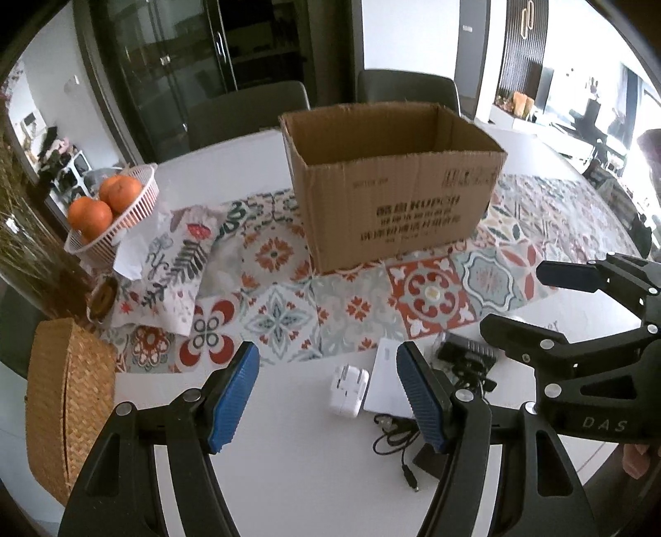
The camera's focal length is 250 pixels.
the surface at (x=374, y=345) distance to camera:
259 mm
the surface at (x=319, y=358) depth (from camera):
256 mm
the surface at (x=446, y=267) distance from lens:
304 mm
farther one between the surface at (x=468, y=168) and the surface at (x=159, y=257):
the surface at (x=159, y=257)
